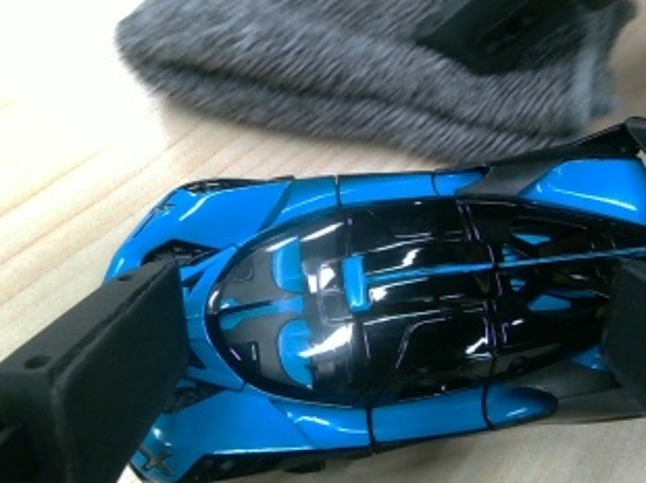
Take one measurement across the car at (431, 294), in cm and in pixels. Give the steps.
True span ~ 6.1 cm
Edge pixels: (414, 173), (452, 435)
Span in the image = sqrt((452 - 414)**2 + (435 - 173)**2) = 265 px
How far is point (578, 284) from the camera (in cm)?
9.8
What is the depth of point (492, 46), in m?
0.130
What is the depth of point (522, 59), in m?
0.138
